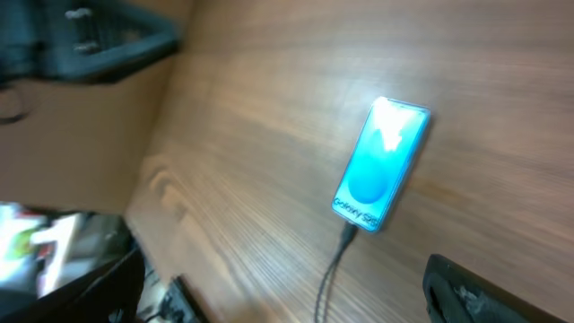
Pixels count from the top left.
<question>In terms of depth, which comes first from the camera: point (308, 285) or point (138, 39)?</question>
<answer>Point (138, 39) is in front.</answer>
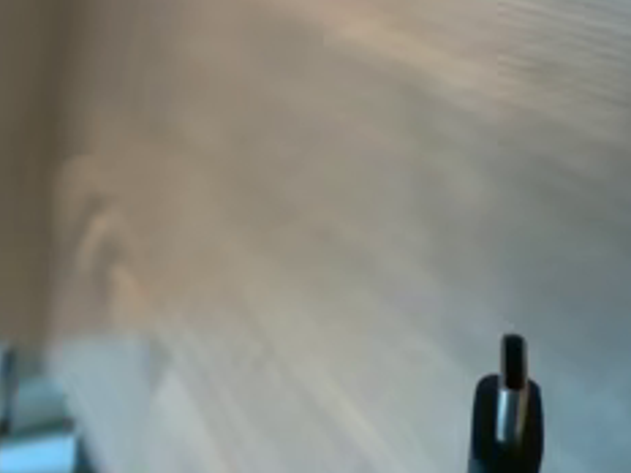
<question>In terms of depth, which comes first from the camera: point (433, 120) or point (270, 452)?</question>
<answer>Point (433, 120) is in front.</answer>
